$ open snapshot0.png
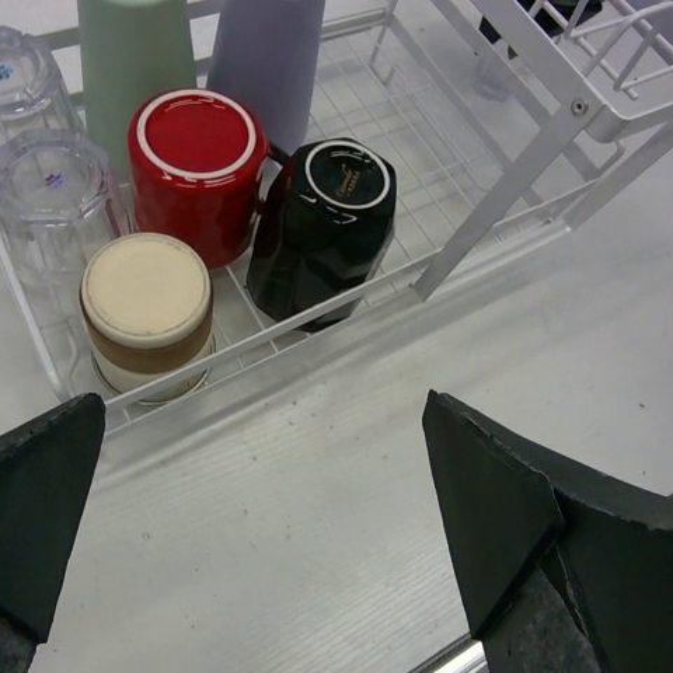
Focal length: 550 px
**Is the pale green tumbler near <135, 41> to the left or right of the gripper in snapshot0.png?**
Left.

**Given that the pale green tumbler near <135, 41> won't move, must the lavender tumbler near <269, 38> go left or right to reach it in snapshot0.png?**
Left.

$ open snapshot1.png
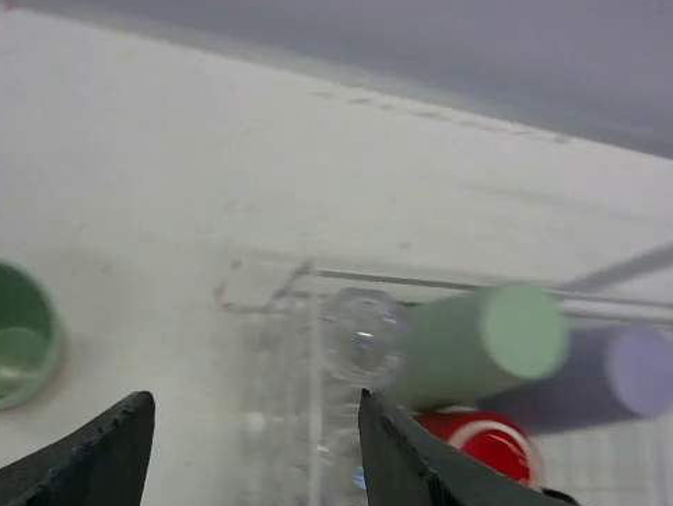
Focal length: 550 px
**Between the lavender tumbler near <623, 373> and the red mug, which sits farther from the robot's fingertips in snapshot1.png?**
The lavender tumbler.

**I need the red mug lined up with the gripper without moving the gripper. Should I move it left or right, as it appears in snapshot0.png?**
Right.

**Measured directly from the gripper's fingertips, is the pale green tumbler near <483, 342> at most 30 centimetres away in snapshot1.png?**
Yes.

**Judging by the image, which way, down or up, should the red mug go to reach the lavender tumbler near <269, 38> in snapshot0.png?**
Up.

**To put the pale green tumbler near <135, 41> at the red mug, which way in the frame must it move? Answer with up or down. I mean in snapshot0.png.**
Down.

